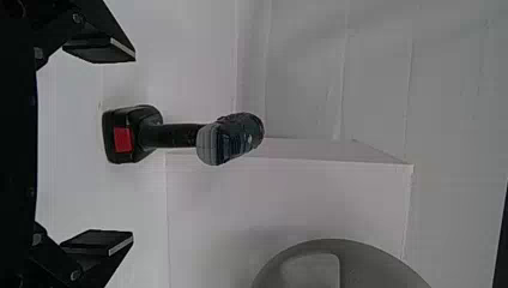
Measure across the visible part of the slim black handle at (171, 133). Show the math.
Real size ≈ 2.5 cm
Edges: (171, 125), (171, 147)
Size in pixels = 147 − 125 = 22 px
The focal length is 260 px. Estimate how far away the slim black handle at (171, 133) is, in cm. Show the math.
Distance = focal length × real size ÷ size in pixels = 260 × 2.5 ÷ 22 = 29.5 cm
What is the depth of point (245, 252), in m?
0.454
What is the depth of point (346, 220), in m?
0.424
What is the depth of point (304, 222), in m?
0.433
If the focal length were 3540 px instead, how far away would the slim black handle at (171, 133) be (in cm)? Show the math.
Distance = focal length × real size ÷ size in pixels = 3540 × 2.5 ÷ 22 = 402.3 cm
